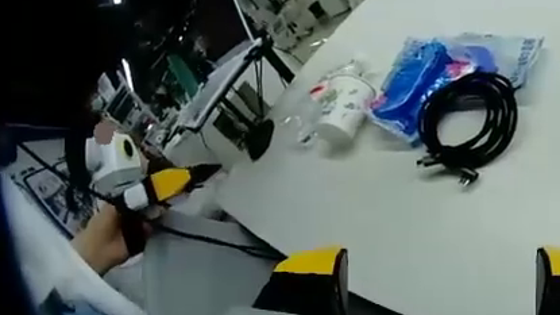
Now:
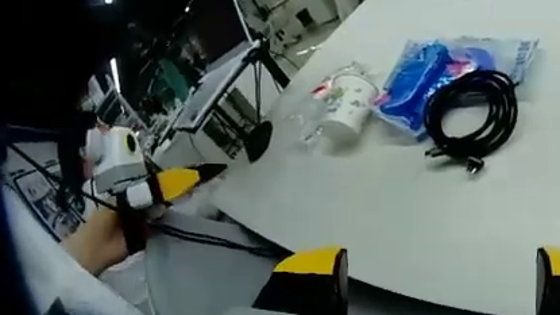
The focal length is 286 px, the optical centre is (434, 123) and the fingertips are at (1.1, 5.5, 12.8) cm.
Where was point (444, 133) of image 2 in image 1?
[439, 140]
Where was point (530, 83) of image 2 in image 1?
[533, 85]
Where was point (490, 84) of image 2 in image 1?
[489, 87]
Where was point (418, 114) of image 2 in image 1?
[413, 118]
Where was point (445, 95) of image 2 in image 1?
[443, 97]
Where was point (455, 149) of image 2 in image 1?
[449, 158]
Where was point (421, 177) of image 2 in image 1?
[415, 185]
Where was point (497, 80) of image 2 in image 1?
[497, 83]
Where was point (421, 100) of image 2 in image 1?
[417, 103]
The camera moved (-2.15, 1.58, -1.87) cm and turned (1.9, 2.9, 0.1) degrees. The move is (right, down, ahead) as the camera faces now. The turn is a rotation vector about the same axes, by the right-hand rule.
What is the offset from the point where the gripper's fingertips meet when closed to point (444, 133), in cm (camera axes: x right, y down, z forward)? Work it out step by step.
Match in image 1: (439, 140)
Lens distortion: small
Corrected for the turn = (439, 140) rotated by (-1.9, -2.9, -0.1) degrees = (425, 150)
Shift in x = 425 - 444 = -19 px
Pixels from centre = 425 - 434 = -9 px
Depth = (focal length · move right - pixels from centre · move ahead) / shift = (286 · (-2.15) - (-9) · (-1.87)) / (-19) = (-614.9 - 16.83) / (-19) = -631.73 / (-19) = 33.2 cm
Right of the camera = (x - centre x) · depth / focal length = (444 - 434) · 33.2 / 286 = 1.2 cm
Down from the camera = (y - centre y) · depth / focal length = (133 - 123) · 33.2 / 286 = 1.2 cm
From the fingertips = (right, down, depth) - fingertips = (1.2, 1.2, 33.2) - (1.1, 5.5, 12.8) = (0.1, -4.3, 20.4) cm
Between the fingers? no
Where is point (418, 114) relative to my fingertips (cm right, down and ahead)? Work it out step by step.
Match in image 1: (413, 118)
Lens distortion: small
Corrected for the turn = (413, 118) rotated by (-1.9, -2.9, -0.1) degrees = (398, 128)
Shift in x = 398 - 418 = -20 px
Pixels from centre = 398 - 434 = -36 px
Depth = (focal length · move right - pixels from centre · move ahead) / shift = (286 · (-2.15) - (-36) · (-1.87)) / (-20) = (-614.9 - 67.32) / (-20) = -682.22 / (-20) = 34.1 cm
Right of the camera = (x - centre x) · depth / focal length = (418 - 434) · 34.1 / 286 = -1.9 cm
Down from the camera = (y - centre y) · depth / focal length = (114 - 123) · 34.1 / 286 = -1.1 cm
From the fingertips = (right, down, depth) - fingertips = (-1.9, -1.1, 34.1) - (1.1, 5.5, 12.8) = (-3.0, -6.6, 21.3) cm
Between the fingers? no
